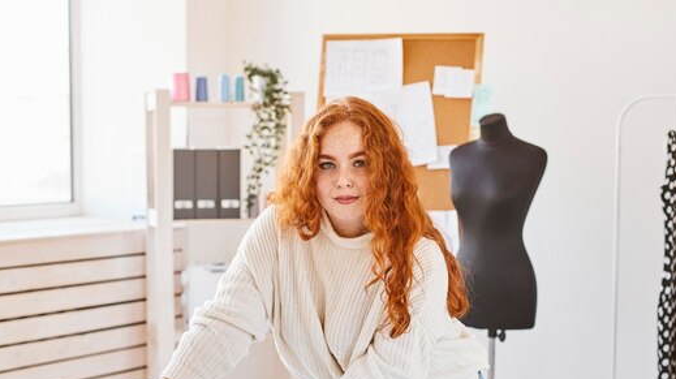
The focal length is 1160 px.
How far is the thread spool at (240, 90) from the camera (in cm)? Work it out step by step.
Edge pixels: (239, 76), (239, 102)
Real span ≈ 10.4 cm
Span in pixels = 102 − 76 = 26 px
Depth = focal length × real span ÷ span in pixels = 1160 × 10.4 ÷ 26 = 464.0 cm
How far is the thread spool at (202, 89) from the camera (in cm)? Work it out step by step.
Edge pixels: (201, 76), (201, 102)
Real span ≈ 10.4 cm
Span in pixels = 102 − 76 = 26 px
Depth = focal length × real span ÷ span in pixels = 1160 × 10.4 ÷ 26 = 464.0 cm
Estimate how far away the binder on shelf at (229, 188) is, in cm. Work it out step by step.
Edge pixels: (229, 149), (229, 218)
Real span ≈ 27.5 cm
Span in pixels = 218 − 149 = 69 px
Depth = focal length × real span ÷ span in pixels = 1160 × 27.5 ÷ 69 = 462.3 cm
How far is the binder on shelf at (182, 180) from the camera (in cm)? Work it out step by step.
Edge pixels: (183, 149), (184, 219)
Real span ≈ 27.6 cm
Span in pixels = √((184 − 183)² + (219 − 149)²) = 70 px
Depth = focal length × real span ÷ span in pixels = 1160 × 27.6 ÷ 70 = 457.4 cm
